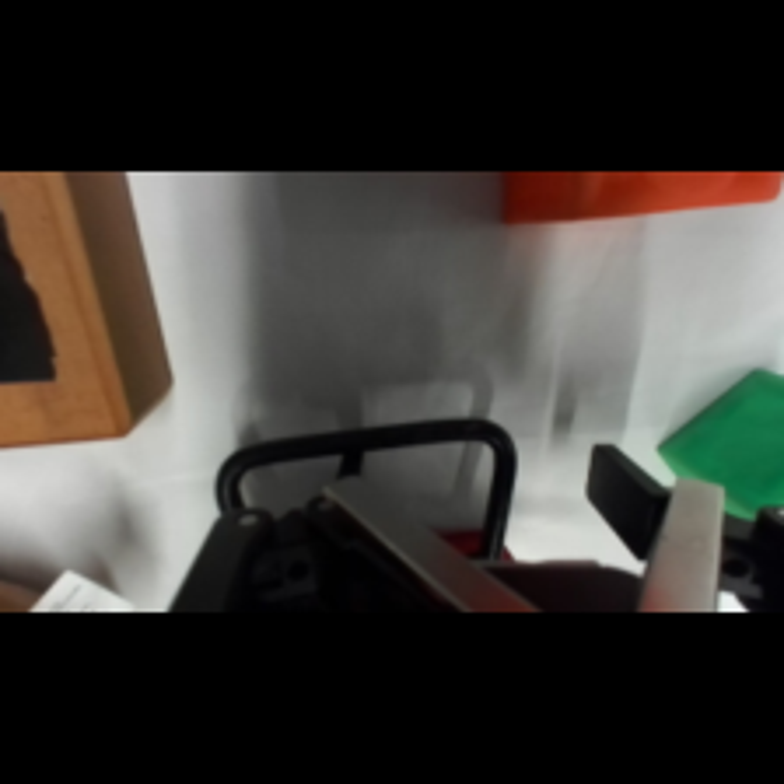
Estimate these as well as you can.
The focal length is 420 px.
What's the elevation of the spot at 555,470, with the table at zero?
It's 0.0 cm up.
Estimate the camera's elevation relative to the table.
It's 16.3 cm up.
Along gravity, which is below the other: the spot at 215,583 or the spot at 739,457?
The spot at 739,457 is lower.
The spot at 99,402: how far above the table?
It's 3.8 cm up.
